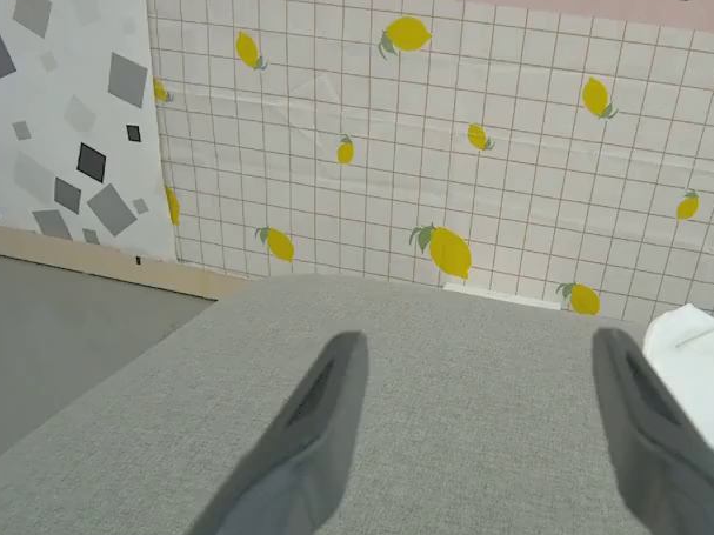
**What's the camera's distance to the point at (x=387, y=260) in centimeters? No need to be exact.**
112

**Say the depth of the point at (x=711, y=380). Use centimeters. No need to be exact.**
35

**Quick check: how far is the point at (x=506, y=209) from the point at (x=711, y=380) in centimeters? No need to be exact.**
67

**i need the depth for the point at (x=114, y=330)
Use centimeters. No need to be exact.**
121

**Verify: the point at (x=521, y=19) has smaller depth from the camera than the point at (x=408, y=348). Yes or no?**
No.

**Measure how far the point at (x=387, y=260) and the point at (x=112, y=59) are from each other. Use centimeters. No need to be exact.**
62

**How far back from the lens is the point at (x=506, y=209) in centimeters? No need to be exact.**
100

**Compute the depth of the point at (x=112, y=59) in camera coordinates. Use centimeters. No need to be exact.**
116

